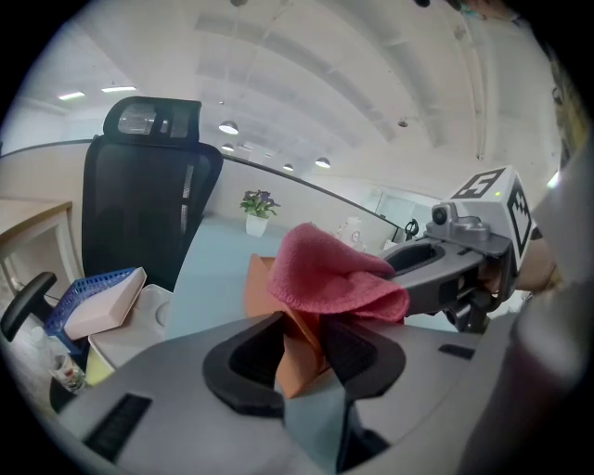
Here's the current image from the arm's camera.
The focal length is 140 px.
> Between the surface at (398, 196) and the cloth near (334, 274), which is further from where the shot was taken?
I think the surface at (398, 196).
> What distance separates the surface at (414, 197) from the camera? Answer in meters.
Looks like 3.568 m.
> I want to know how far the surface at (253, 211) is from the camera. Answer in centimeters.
I'd estimate 41.7 cm.
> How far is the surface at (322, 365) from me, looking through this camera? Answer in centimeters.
8.2 cm or so.
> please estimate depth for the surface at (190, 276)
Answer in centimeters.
Somewhere near 19.9 cm.
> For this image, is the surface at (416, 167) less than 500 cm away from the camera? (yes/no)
Yes.
